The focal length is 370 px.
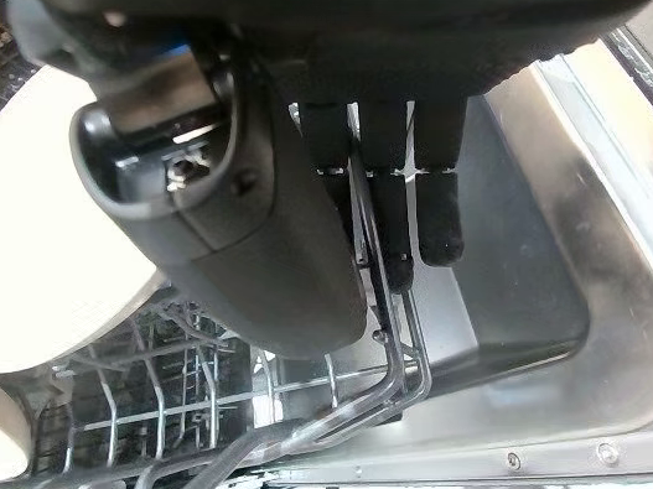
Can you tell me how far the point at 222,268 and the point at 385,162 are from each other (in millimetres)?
76

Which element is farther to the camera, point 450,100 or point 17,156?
point 17,156

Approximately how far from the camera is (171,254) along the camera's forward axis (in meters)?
0.062

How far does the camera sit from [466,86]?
70mm

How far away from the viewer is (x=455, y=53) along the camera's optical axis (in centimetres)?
5.8

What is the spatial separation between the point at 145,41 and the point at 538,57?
6.0 centimetres

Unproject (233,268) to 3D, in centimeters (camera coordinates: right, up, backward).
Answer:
(-1.6, -0.4, -6.5)

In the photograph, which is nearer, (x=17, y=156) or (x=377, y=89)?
(x=377, y=89)

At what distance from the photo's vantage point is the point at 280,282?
0.071 metres

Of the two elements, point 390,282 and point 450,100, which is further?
point 390,282

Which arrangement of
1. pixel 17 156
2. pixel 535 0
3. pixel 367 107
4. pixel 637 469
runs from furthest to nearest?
pixel 17 156
pixel 637 469
pixel 367 107
pixel 535 0

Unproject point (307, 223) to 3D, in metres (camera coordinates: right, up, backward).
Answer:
(-0.003, 0.004, -0.068)

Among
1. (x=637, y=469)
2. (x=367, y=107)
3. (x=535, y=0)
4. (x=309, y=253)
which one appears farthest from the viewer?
(x=637, y=469)

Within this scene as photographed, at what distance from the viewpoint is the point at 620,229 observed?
0.467ft

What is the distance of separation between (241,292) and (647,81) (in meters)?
0.177

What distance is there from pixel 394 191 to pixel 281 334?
64mm

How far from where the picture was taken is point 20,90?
0.879 feet

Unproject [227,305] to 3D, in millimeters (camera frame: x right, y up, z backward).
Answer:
(-19, -12, -73)

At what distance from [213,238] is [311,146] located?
0.230 feet

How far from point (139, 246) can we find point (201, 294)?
0.046 ft

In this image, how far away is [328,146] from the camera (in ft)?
0.402

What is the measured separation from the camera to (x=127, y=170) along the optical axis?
0.193 feet

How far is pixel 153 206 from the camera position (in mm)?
56
